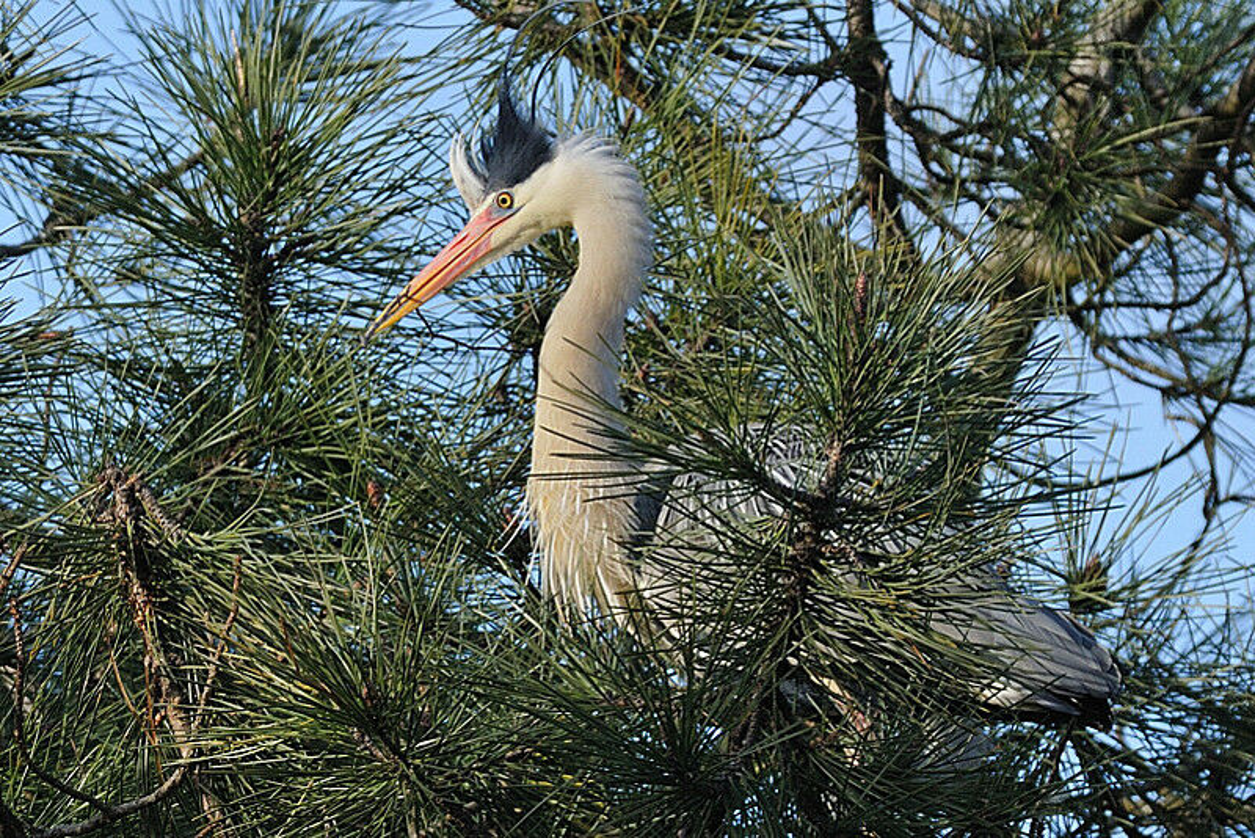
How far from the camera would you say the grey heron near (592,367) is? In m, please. I'd say 1.700 m.
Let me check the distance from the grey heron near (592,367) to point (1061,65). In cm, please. Looks like 52.2 cm.
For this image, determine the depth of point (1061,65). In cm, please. It's 195.3 cm away.
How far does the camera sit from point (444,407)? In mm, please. Point (444,407) sits about 1874 mm away.
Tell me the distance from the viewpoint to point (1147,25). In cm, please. Around 201.6 cm.
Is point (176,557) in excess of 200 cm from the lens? No
